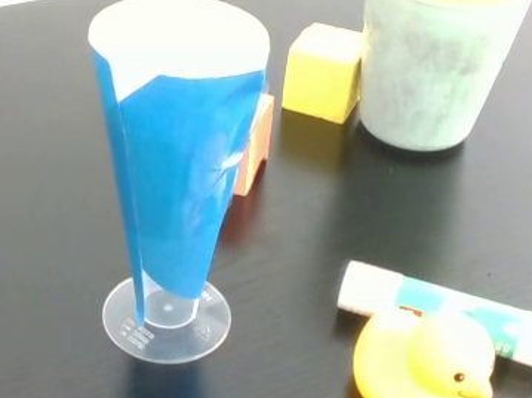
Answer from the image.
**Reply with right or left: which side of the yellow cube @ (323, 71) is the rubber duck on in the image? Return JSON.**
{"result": "right"}

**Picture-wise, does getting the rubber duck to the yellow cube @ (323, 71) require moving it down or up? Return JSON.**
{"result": "up"}

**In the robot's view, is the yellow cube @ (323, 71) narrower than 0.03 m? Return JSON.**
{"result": false}

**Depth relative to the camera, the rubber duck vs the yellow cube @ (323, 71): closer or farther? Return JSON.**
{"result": "closer"}

